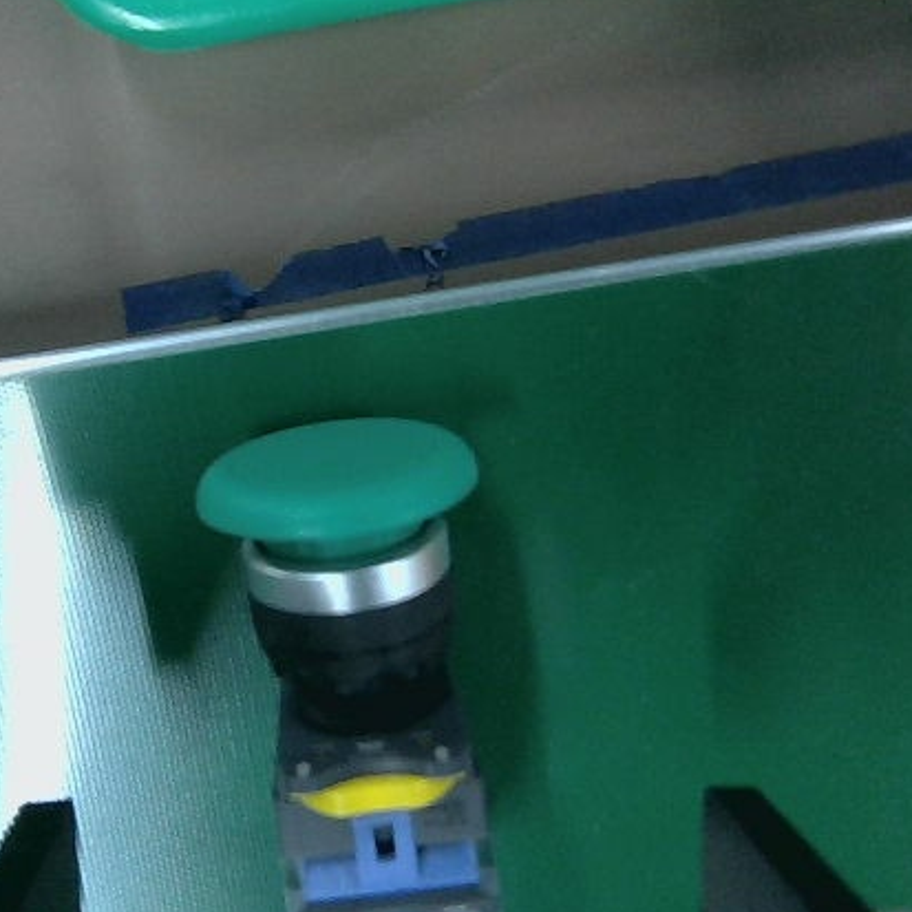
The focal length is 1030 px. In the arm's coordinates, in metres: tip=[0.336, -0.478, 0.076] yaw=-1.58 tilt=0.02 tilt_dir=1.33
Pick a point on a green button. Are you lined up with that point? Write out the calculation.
Green button: at (338, 489)
Spot straight below the gripper: (382, 815)
Error right in the picture: about -0.005 m
Error up in the picture: about 0.052 m
Picture right, in the arm's axes = (cos(yaw), sin(yaw)) = (cos(-1.58), sin(-1.58)) = (-0.009, -1.000)
Picture up, in the arm's axes = (-sin(yaw), cos(yaw)) = (1.000, -0.009)
Move = error right * picture right + error up * picture up = -0.005 * (-0.009, -1.000) + 0.052 * (1.000, -0.009) = (0.052, 0.005) m
Target = tip + move = (0.336, -0.478) + (0.052, 0.005) = (0.388, -0.473) m
Distance to move = sqrt(0.052^2 + 0.005^2) = 0.052 m
Lined up (within 0.02 m)? 0.052 >= 0.02, so no
